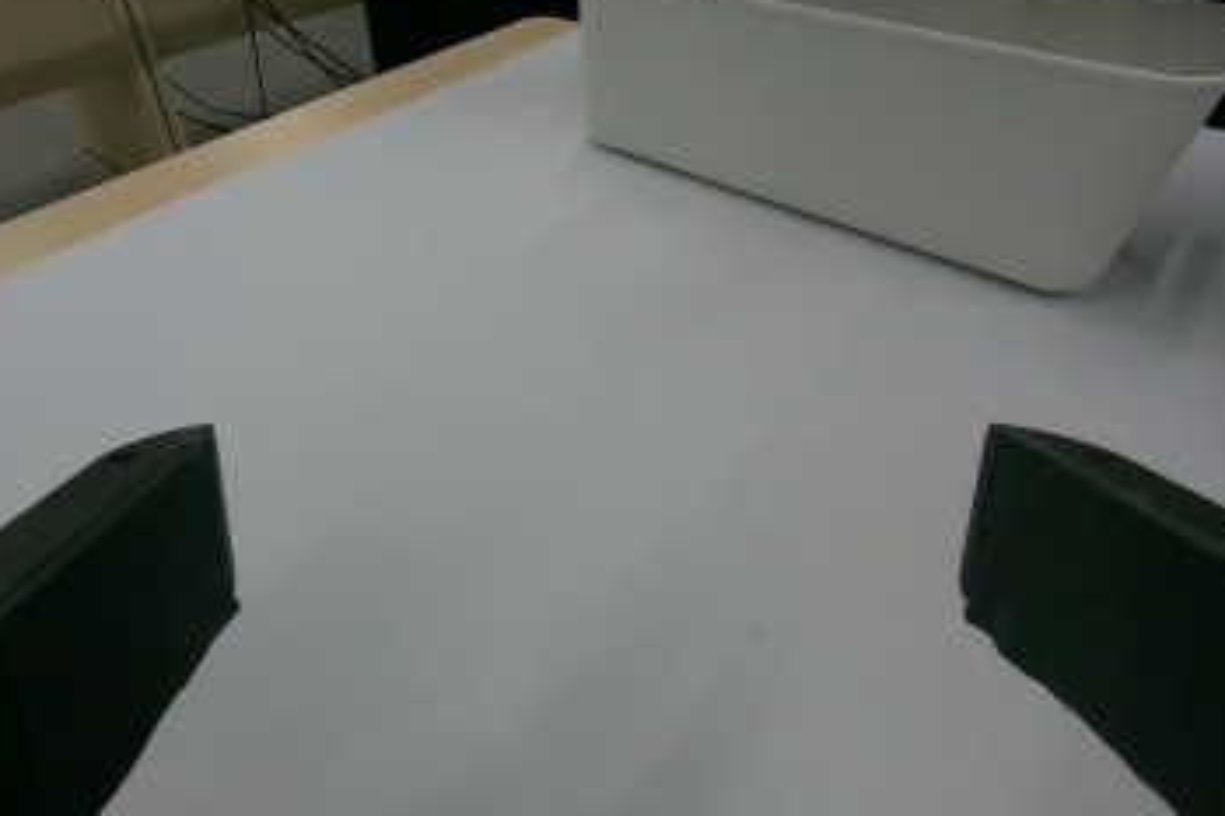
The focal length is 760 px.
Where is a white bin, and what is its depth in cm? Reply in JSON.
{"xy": [918, 134], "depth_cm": 31.5}
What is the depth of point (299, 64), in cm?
182.4
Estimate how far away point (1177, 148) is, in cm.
27.3
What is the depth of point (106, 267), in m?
0.352
